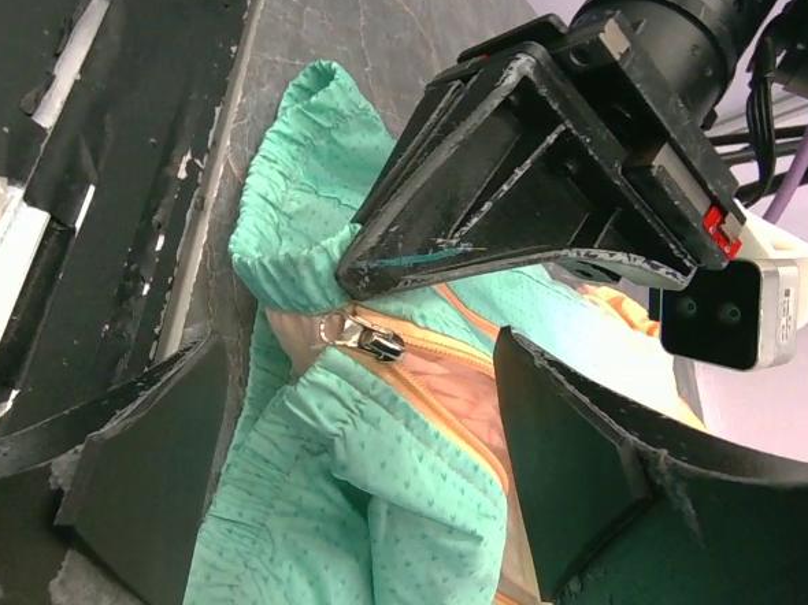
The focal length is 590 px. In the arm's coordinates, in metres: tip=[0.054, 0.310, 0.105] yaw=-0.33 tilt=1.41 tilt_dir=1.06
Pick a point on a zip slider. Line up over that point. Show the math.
Zip slider: at (363, 337)
Going straight down, the gripper lands at: (156, 405)
Error right in the picture: about 0.021 m
Error up in the picture: about 0.013 m
Picture right, in the arm's axes = (cos(yaw), sin(yaw)) = (cos(-0.33), sin(-0.33)) = (0.946, -0.324)
Picture up, in the arm's axes = (-sin(yaw), cos(yaw)) = (0.324, 0.946)
Move = error right * picture right + error up * picture up = 0.021 * (0.946, -0.324) + 0.013 * (0.324, 0.946) = (0.024, 0.005) m
Target = tip + move = (0.054, 0.310) + (0.024, 0.005) = (0.078, 0.315) m
Distance to move = sqrt(0.024^2 + 0.005^2) = 0.025 m
Lined up before moving (within 0.02 m)? 0.025 >= 0.02, so no
